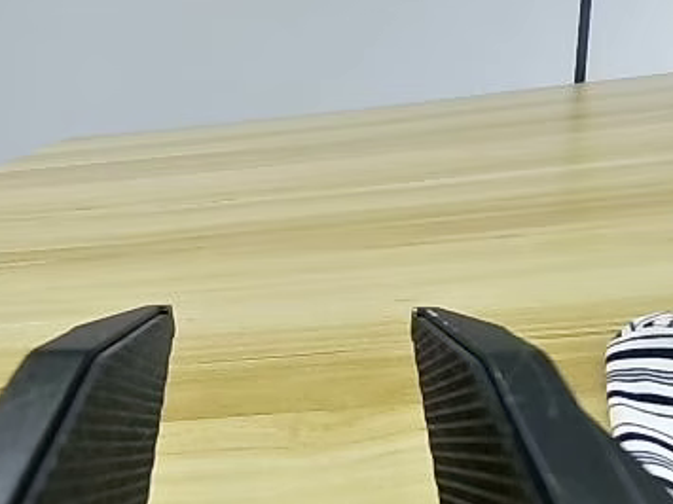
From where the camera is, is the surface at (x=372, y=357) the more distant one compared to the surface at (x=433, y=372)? Yes.
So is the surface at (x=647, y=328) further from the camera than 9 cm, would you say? Yes.
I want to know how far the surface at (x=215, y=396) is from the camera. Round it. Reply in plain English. I'd say 19 cm.
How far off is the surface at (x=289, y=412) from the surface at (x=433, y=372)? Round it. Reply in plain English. roughly 10 cm
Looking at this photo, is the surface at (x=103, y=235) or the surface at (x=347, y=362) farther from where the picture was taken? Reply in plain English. The surface at (x=103, y=235).
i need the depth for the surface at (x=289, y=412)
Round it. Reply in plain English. Roughly 18 cm.
